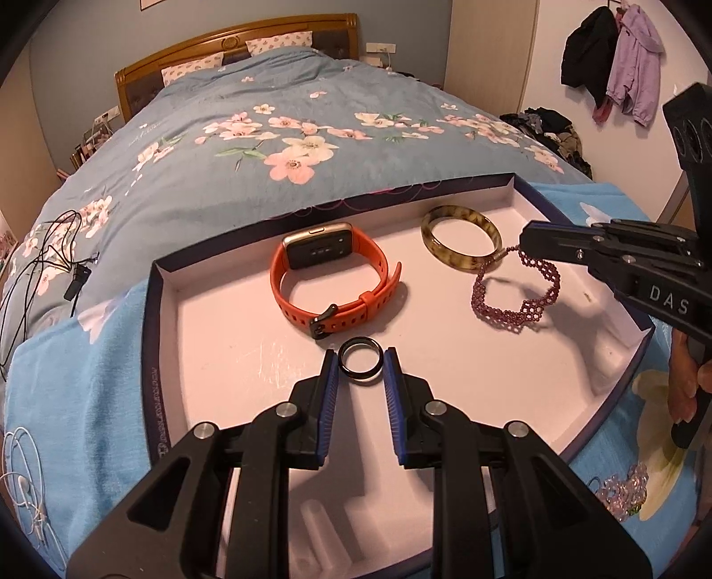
1. How much distance lies between point (556, 124) and point (188, 323), point to point? Report lengths in cm. Leave out the unit.
179.0
2. Is point (224, 224) nearer to the camera than point (513, 98), or the other way round?
point (224, 224)
3. How much more distant from the viewpoint is point (556, 124) than point (311, 381)? Report lengths in cm. Leave out the unit.
94.0
4. Could you estimate how much farther point (485, 193) is from the camera than point (188, 323)? Report lengths in cm. Leave out the unit.
6.6
5. How far away from the viewer does point (312, 294) sit? Report lengths in cm. Leave out the unit.
15.8
6. Between point (224, 224) and point (485, 193), how far is it? Report lengths in cm. Leave out the unit.
28.9
